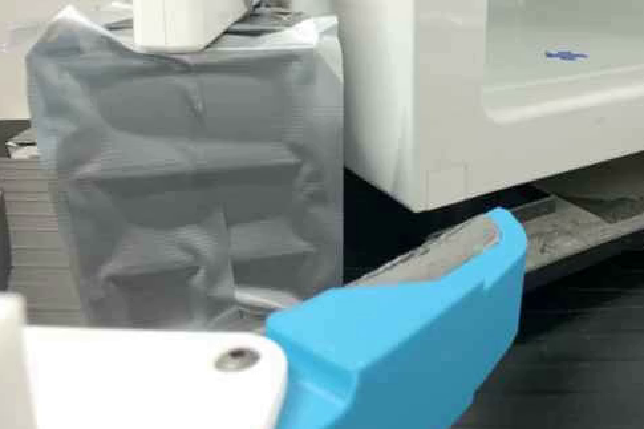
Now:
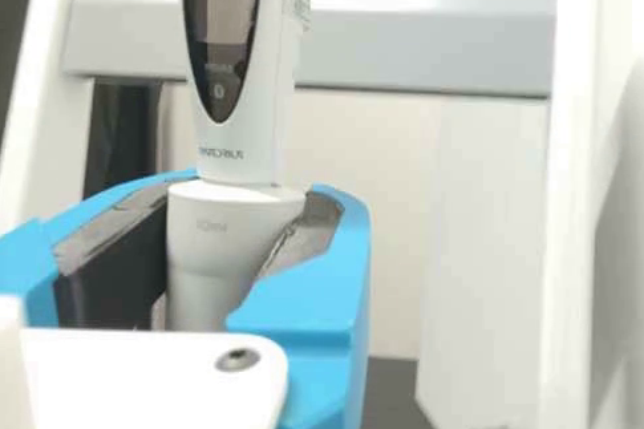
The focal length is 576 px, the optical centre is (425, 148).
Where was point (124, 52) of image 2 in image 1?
out of view
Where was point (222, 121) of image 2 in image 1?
out of view
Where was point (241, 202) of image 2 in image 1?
out of view
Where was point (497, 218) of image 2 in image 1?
out of view
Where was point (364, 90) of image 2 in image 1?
out of view
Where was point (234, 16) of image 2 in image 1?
out of view
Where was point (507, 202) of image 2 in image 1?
out of view
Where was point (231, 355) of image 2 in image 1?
on the gripper
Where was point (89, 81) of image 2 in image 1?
out of view
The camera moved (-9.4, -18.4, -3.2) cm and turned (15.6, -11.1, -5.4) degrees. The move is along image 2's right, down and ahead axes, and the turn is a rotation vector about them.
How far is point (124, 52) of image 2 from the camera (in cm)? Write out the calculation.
Match in image 1: out of view, so can't triangulate
Estimated depth ≈ 30.2 cm
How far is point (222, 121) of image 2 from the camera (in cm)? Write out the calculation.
Match in image 1: out of view, so can't triangulate
Estimated depth ≈ 11.4 cm
